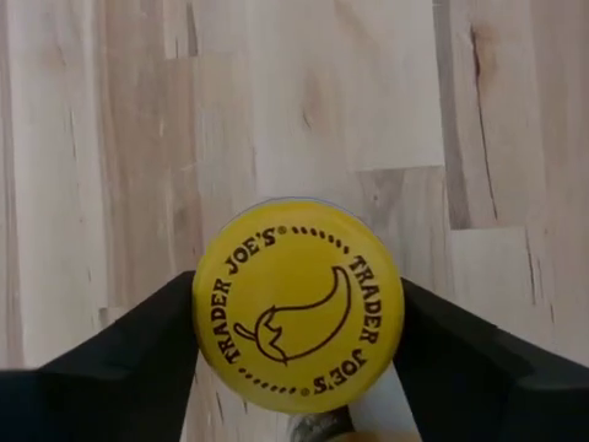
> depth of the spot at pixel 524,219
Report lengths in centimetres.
19.4 centimetres
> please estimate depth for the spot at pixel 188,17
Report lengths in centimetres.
20.1 centimetres
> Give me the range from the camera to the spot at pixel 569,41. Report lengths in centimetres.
19.6 centimetres
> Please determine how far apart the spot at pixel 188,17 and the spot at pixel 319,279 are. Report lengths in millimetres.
174 millimetres
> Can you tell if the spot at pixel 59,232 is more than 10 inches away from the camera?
No
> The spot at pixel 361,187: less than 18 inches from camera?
Yes
